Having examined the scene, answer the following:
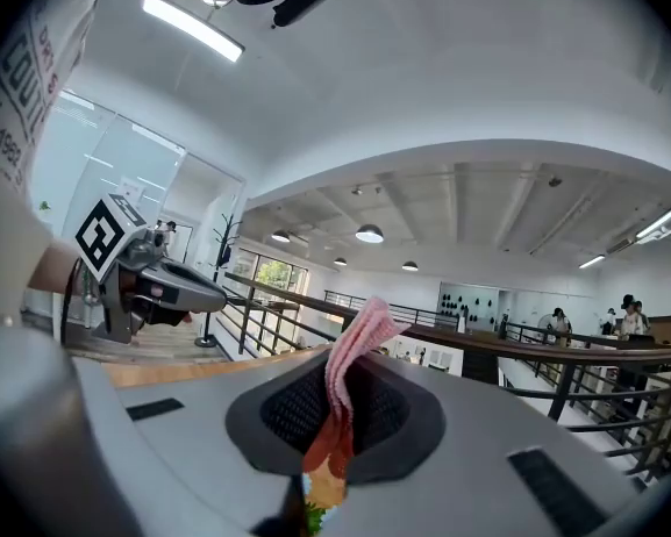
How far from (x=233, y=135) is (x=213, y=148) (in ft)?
1.184

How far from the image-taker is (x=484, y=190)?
8.798 feet

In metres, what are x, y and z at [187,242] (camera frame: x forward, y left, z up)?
(3.236, 3.255, 0.560)

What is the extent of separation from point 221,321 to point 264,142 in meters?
2.771

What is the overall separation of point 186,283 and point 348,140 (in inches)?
71.09

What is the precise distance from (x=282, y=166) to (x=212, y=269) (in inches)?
64.52

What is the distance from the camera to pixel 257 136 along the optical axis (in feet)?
7.260

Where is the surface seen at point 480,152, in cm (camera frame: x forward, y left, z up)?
(82.7, -95.9, 77.0)

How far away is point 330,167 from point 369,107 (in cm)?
86.6

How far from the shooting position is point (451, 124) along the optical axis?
87.4 cm

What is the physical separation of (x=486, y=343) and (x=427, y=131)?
4.517 feet

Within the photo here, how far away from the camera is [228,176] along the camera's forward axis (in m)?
2.104

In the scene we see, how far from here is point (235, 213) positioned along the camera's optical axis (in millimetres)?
2261

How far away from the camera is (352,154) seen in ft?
4.460

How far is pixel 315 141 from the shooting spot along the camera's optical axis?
1815 mm

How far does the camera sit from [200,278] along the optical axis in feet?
0.654

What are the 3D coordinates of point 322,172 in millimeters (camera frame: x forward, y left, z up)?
(1543, 126, 908)

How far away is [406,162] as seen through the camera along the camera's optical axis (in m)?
1.157
